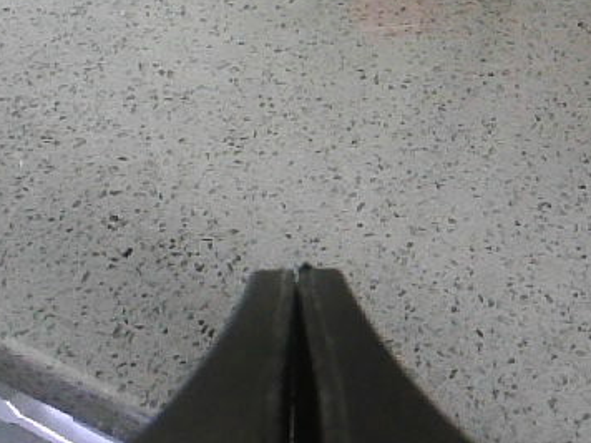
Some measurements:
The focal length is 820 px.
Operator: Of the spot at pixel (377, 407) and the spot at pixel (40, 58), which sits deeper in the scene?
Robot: The spot at pixel (40, 58).
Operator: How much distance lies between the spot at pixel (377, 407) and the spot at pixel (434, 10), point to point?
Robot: ~0.294 m
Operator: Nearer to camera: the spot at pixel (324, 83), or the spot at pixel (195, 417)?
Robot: The spot at pixel (195, 417) is closest.
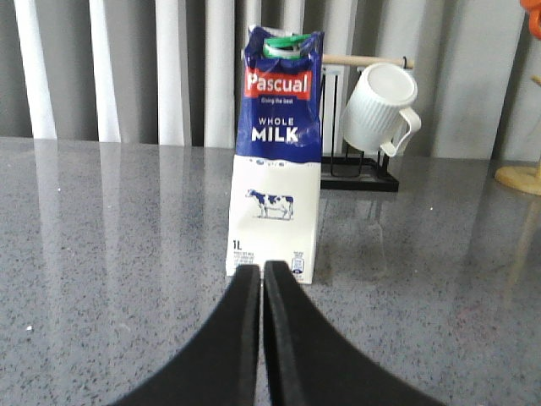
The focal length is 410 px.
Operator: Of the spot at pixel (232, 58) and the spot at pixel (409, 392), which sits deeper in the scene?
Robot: The spot at pixel (232, 58).
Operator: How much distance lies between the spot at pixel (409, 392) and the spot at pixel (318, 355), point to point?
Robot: ~0.015 m
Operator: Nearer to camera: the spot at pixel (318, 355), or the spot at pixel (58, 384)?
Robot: The spot at pixel (318, 355) is closest.
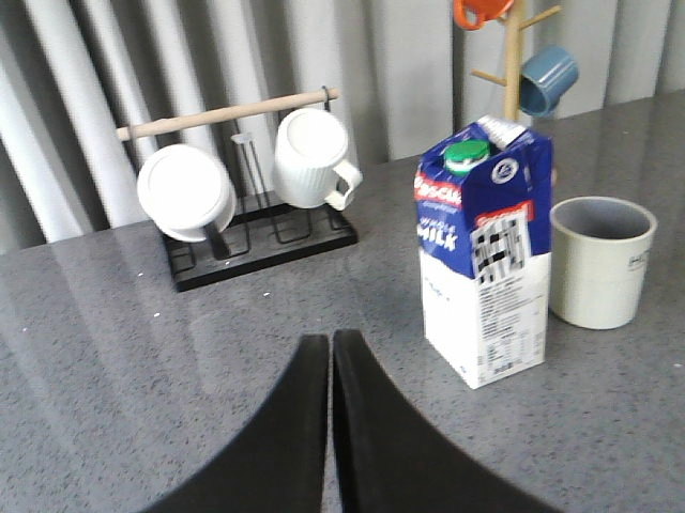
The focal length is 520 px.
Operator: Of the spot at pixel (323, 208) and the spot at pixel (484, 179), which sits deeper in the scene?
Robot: The spot at pixel (323, 208).
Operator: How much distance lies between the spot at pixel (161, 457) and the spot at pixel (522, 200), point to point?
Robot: ~0.332 m
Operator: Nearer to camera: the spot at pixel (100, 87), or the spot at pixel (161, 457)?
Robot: The spot at pixel (161, 457) is closest.
